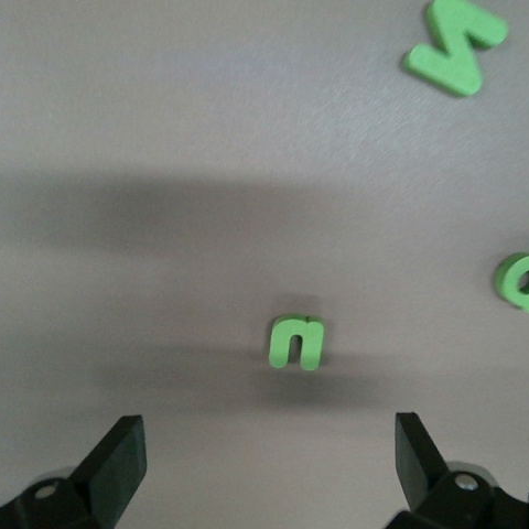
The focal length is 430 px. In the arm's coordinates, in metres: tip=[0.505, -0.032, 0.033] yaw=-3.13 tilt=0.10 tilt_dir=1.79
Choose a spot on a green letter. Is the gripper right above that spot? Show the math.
Green letter: at (279, 344)
Where the gripper would land: (273, 375)
Error right in the image ≈ 0.003 m
Error up in the image ≈ 0.019 m
Image right, in the arm's axes = (cos(yaw), sin(yaw)) = (cos(-3.13), sin(-3.13)) = (-1.000, -0.012)
Image up, in the arm's axes = (-sin(yaw), cos(yaw)) = (0.012, -1.000)
Move = error right × image right + error up × image up = 0.003 × (-1.000, -0.012) + 0.019 × (0.012, -1.000) = (-0.003, -0.019) m
Target = tip + move = (0.505, -0.032) + (-0.003, -0.019) = (0.502, -0.051) m
Distance to move = √((-0.003)² + (-0.019)²) = 0.019 m
Lined up (within 0.02 m)? 0.019 < 0.02, so yes
